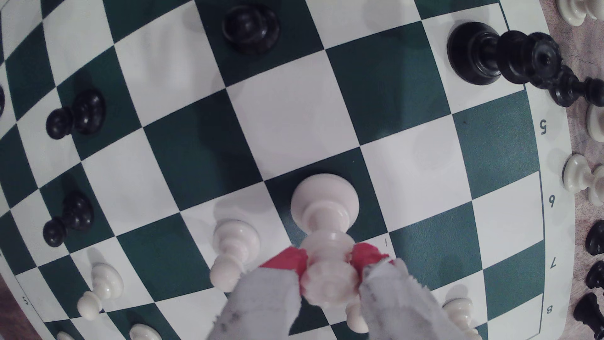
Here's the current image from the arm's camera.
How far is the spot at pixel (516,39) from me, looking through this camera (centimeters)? 9.0 centimeters
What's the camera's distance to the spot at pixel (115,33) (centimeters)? 12.3 centimeters
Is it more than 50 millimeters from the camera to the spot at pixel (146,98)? yes
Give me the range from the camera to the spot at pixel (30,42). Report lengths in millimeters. 119 millimeters
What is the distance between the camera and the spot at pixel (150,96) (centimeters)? 13.2 centimeters
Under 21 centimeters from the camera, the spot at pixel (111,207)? yes
